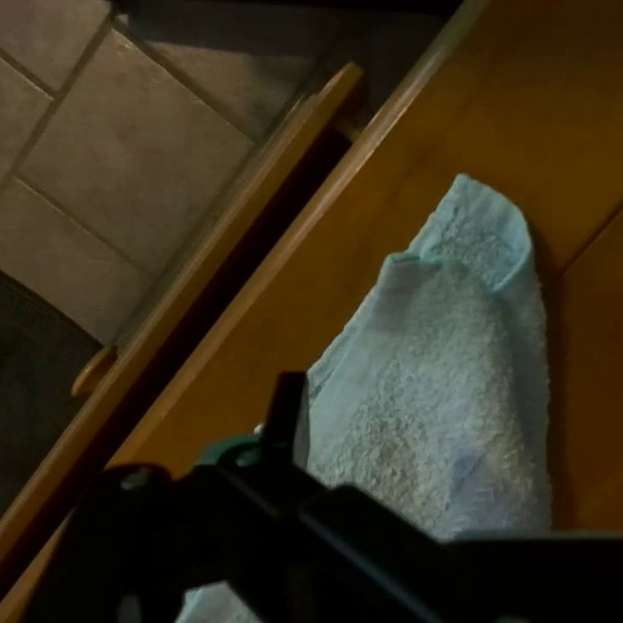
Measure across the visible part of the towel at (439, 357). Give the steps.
Physical size: about 8.7 cm
Opposite edges: (319, 359), (545, 356)
Size in pixels = sqrt((545 - 319)^2 + (359 - 356)^2) = 226 px
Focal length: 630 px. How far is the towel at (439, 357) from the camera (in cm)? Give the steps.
Depth = focal length * physical size / size in pixels = 630 * 8.7 / 226 = 24.3 cm
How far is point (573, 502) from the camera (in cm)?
26.1
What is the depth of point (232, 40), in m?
1.10
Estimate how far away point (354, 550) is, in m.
0.08
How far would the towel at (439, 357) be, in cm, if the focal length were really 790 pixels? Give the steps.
Depth = focal length * physical size / size in pixels = 790 * 8.7 / 226 = 30.4 cm
